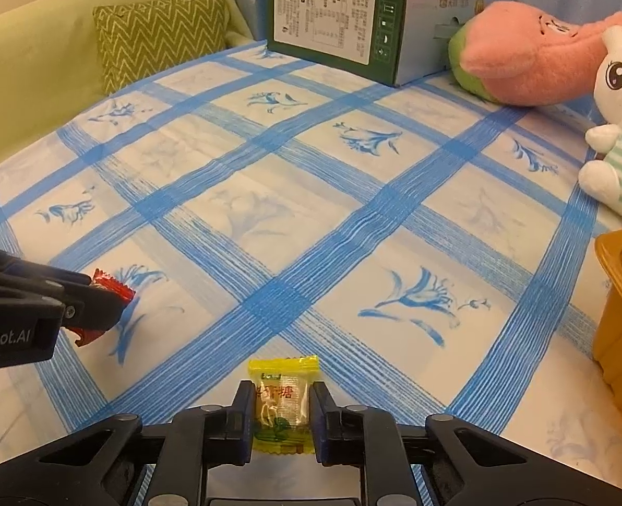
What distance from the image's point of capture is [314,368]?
0.492 ft

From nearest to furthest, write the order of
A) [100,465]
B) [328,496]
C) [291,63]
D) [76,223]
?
[100,465] < [328,496] < [76,223] < [291,63]

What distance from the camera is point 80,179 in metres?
0.28

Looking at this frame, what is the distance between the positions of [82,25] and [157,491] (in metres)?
1.28

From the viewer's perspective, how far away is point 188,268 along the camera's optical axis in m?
0.22

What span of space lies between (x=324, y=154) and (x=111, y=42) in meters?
1.00

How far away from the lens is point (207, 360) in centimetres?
17.9

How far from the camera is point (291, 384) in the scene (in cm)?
14.1

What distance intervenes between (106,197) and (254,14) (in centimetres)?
120.4

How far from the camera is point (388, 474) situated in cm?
6.3

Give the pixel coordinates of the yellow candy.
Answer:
[283, 410]

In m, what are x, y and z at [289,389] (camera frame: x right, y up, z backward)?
(-0.008, -0.050, -0.139)

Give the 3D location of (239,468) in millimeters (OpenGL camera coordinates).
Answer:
(-29, -89, -143)

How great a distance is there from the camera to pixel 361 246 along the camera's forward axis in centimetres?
23.3

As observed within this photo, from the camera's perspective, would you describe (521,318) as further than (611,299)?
Yes

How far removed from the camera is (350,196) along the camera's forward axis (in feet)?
0.87

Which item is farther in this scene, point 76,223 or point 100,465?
point 76,223

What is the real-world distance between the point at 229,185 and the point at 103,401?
0.17m
